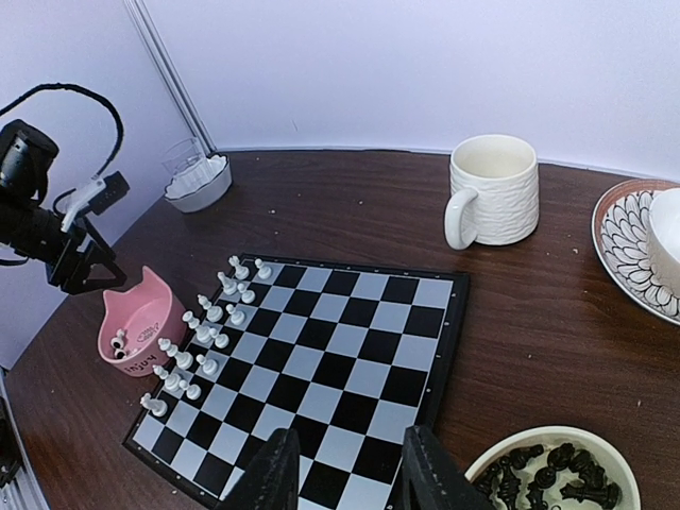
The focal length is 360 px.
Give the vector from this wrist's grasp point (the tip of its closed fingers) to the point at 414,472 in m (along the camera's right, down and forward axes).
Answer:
(0.016, 0.001, -0.014)

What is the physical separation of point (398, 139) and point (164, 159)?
0.561 m

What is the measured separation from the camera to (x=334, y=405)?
0.274 m

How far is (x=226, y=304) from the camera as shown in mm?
394

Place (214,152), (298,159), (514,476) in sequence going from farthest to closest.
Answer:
1. (214,152)
2. (298,159)
3. (514,476)

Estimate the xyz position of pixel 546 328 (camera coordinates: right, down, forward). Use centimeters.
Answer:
(17.8, 6.8, 28.1)

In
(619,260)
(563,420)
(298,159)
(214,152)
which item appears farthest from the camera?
(214,152)

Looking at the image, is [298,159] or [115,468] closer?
[115,468]

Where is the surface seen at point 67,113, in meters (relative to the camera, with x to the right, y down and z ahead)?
(-0.568, -0.284, 0.547)

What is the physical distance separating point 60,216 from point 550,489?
53.9 cm

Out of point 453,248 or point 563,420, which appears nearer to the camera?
point 563,420

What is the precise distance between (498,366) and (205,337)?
0.960ft

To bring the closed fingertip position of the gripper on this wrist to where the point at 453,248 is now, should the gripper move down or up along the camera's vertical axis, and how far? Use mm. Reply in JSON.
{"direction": "up", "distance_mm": 59}

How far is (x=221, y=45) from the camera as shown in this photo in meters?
0.605

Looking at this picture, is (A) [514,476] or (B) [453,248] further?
(B) [453,248]

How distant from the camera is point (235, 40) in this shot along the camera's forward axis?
1.919 feet

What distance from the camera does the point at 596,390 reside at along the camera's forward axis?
0.226m

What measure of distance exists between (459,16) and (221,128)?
0.604 m

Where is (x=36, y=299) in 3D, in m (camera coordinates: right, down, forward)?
(-0.607, 0.092, 0.524)

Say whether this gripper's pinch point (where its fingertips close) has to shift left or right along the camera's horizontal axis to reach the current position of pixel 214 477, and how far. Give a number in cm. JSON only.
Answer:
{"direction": "left", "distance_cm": 11.2}

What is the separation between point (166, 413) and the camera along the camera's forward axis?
30.6cm

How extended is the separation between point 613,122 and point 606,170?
0.076 metres

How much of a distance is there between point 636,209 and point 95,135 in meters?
0.935

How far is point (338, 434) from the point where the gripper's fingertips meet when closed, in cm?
18.5

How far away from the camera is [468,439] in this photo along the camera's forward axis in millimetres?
238

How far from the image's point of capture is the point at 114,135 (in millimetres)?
654

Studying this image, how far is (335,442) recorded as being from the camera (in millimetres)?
251
